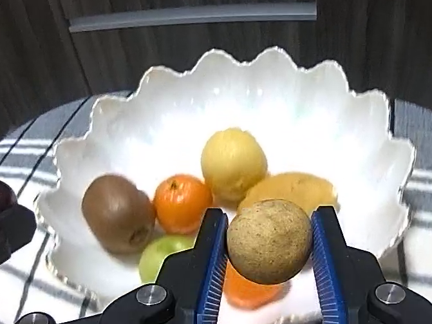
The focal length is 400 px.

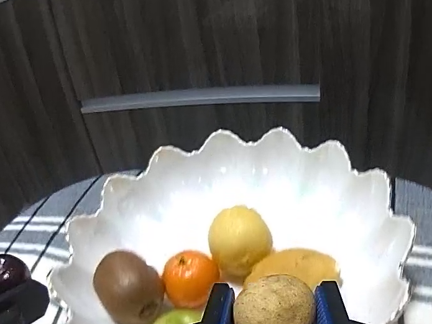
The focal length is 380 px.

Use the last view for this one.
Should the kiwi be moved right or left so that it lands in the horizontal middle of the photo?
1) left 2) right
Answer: 2)
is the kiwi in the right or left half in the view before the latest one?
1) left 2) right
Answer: 1)
